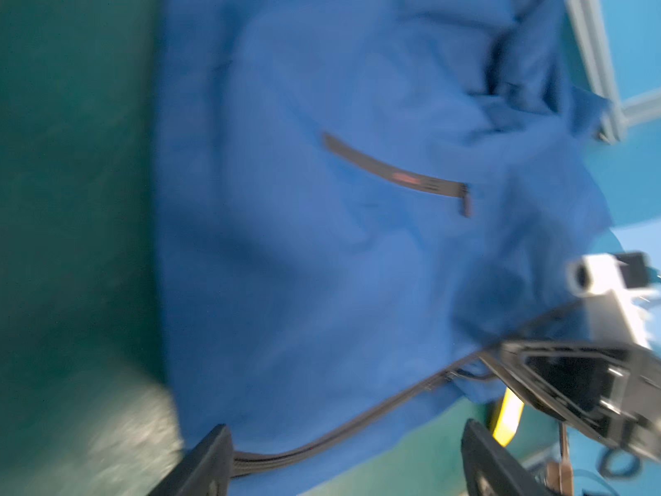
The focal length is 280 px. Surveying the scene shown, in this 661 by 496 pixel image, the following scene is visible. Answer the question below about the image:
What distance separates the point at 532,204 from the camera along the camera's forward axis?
275mm

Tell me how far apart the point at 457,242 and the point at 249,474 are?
0.724 ft

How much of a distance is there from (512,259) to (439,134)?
0.457 feet

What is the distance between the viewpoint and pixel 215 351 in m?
0.13

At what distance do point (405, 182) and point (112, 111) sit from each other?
169 millimetres

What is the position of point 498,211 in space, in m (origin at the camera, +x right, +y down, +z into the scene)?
(0.170, -0.034, 0.273)

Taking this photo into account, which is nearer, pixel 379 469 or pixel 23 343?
pixel 23 343

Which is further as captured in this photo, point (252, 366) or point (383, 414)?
point (383, 414)

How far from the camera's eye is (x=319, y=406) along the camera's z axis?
152 millimetres

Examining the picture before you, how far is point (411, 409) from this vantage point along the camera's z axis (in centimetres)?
19.8

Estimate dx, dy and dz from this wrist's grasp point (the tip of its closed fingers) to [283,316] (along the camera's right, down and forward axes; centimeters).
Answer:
(-2.8, -2.5, 5.2)

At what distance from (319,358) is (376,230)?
82 millimetres

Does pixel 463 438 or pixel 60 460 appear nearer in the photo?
pixel 463 438

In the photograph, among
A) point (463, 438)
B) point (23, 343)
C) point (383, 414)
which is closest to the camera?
point (463, 438)

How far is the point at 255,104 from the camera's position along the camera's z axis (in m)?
0.13

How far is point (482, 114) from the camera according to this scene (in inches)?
10.18

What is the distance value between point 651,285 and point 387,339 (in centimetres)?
21.7

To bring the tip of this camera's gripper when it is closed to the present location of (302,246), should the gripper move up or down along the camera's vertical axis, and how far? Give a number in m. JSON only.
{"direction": "up", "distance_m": 0.059}

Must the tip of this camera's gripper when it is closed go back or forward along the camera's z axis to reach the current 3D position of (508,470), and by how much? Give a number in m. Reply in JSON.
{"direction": "back", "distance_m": 0.024}

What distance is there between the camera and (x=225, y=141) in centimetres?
12.7

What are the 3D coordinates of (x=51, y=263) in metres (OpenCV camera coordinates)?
(-0.111, 0.006, 0.118)

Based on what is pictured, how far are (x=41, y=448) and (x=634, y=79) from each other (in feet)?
3.16

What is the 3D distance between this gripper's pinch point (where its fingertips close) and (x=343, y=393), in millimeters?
75

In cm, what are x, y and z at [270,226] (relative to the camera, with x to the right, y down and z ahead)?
(-2.8, -0.9, 13.5)

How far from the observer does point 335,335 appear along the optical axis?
0.16 meters

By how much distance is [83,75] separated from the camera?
5.12 inches

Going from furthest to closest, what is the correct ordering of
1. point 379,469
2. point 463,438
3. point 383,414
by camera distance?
point 379,469
point 383,414
point 463,438
